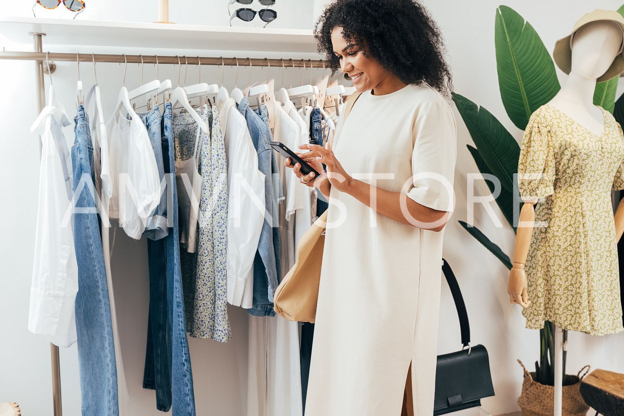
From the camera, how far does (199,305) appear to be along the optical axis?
1478 mm

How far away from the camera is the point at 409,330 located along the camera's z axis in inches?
41.6

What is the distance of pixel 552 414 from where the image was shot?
6.56 ft

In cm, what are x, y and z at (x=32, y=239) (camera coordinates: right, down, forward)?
(-106, 12, 171)

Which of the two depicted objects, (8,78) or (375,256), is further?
(8,78)

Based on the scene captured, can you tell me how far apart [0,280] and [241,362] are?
0.98m

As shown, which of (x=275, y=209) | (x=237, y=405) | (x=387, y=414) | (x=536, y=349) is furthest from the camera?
(x=536, y=349)

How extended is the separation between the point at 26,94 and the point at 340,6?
1271mm

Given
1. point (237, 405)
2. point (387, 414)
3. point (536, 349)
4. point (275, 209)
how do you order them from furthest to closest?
1. point (536, 349)
2. point (237, 405)
3. point (275, 209)
4. point (387, 414)

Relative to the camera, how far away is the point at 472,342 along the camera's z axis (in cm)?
226

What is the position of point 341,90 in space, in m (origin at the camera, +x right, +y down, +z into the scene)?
(0.10, -0.42, 1.61)

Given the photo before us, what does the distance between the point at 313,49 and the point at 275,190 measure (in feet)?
1.91

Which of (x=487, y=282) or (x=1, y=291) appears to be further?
(x=487, y=282)

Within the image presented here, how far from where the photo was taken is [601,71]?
5.23 feet

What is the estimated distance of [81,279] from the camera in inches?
52.3

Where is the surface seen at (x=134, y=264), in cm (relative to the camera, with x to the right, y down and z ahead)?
(-70, 22, 178)

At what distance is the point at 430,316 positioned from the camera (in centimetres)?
111

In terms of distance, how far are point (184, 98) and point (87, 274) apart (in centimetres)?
61

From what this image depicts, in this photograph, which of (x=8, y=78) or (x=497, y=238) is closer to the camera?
(x=8, y=78)

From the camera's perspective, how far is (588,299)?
1641 mm

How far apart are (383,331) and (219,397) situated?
3.84 feet

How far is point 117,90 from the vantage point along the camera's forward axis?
5.68 ft

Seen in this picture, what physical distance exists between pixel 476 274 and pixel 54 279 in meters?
1.84
